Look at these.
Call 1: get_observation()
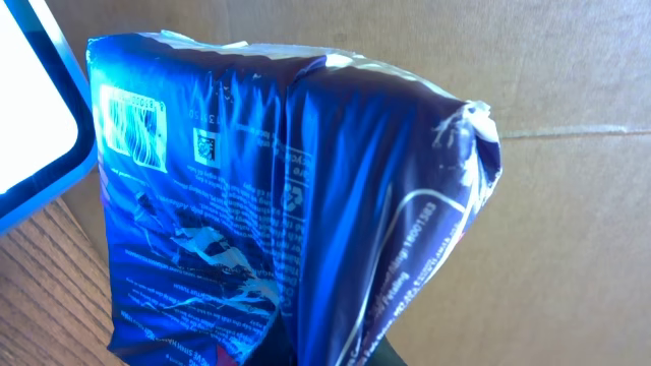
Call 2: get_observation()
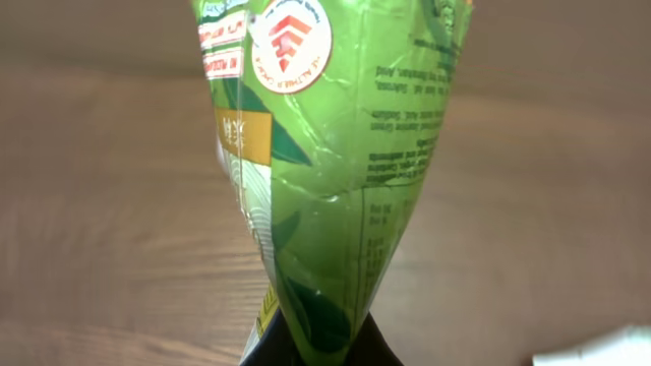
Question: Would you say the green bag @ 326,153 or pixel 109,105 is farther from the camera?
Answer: The farther one is pixel 109,105.

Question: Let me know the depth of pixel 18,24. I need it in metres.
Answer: The depth is 0.472 meters.

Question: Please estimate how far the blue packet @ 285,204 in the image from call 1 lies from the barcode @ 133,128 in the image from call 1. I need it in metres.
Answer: The distance is about 0.058 meters.

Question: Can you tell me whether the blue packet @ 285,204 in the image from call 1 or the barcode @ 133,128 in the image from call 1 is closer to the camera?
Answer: Should be the blue packet.

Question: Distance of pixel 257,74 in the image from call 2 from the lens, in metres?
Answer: Roughly 0.059 meters from the viewpoint.

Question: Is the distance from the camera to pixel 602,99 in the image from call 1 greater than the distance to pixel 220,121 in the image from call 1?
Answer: Yes

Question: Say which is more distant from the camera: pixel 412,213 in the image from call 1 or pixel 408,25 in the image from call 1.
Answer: That's pixel 408,25 in the image from call 1.

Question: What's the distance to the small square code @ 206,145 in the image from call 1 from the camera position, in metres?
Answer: Approximately 0.089 meters.

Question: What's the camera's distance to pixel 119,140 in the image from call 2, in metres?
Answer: Somewhere near 0.486 meters.

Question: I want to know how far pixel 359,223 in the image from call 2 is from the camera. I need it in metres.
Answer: I'd say 0.060 meters.

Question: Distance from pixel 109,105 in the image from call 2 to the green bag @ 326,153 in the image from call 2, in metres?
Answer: approx 0.572 meters

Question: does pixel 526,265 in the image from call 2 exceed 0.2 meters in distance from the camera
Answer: Yes

